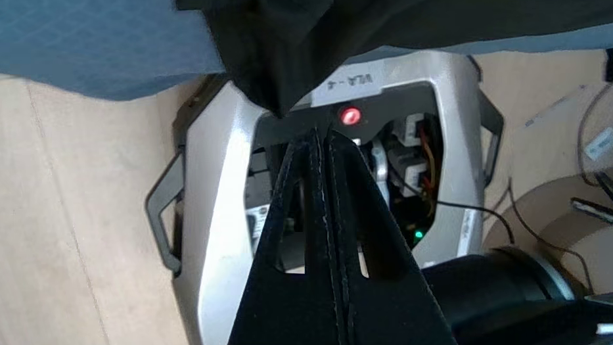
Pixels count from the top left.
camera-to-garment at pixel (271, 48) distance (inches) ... 7.0
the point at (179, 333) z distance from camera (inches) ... 41.8
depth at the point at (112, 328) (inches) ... 38.8
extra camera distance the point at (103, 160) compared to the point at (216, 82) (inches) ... 9.4
